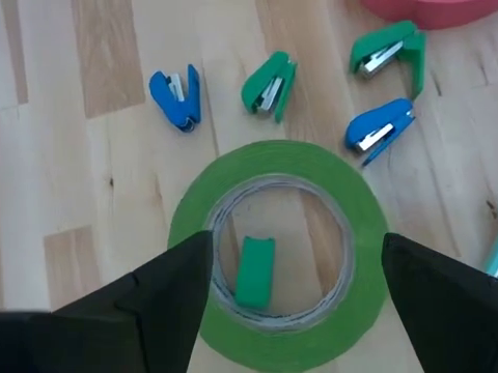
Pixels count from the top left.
Query: Which is nearer the right edge of the frame, the blue stapler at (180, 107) or the green tape roll?
Result: The green tape roll
Query: Tapping the blue stapler on its left side as the camera sees it: will that move the blue stapler away from the green tape roll?
Result: No
